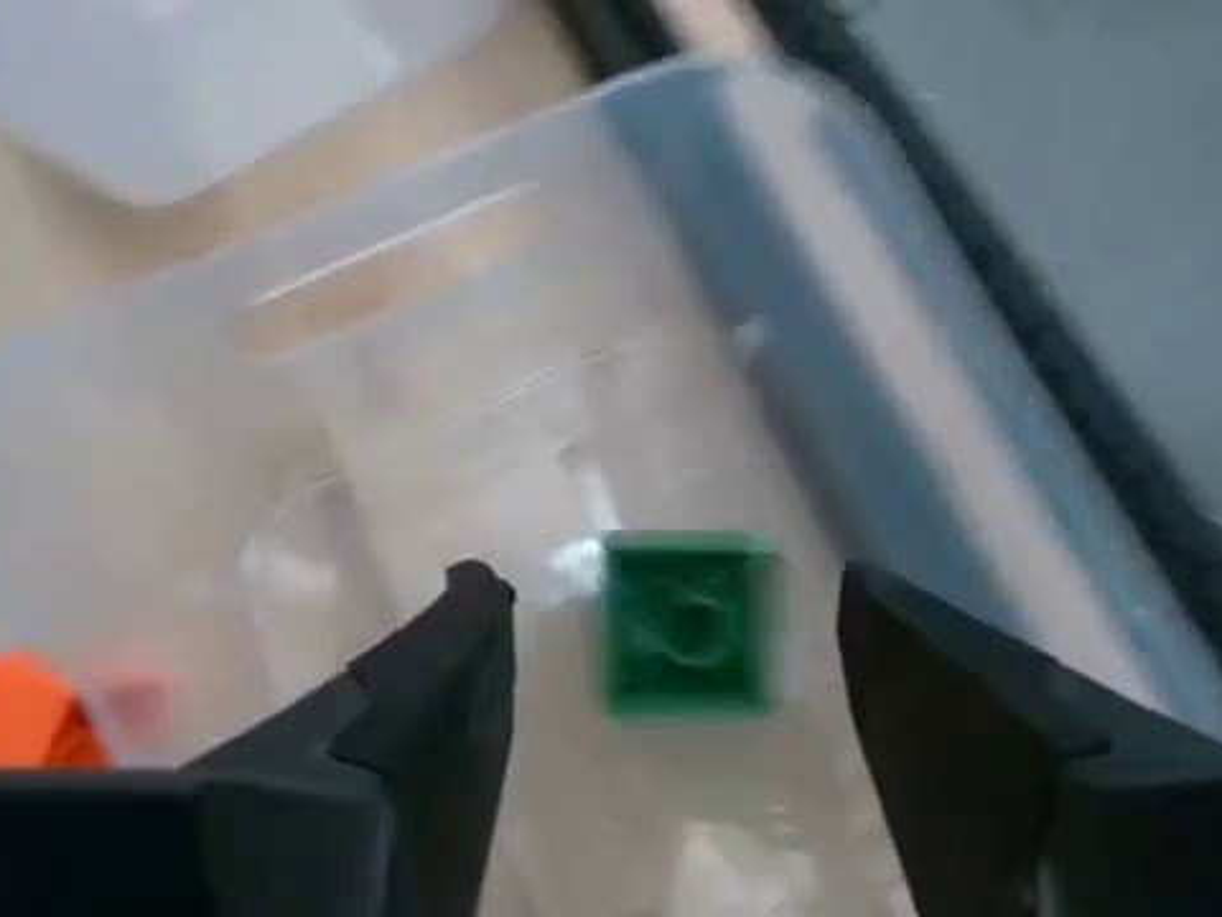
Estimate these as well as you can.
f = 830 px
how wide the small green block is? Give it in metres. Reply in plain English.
0.032 metres, roughly.
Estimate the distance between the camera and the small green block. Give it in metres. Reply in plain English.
0.156 metres, roughly.
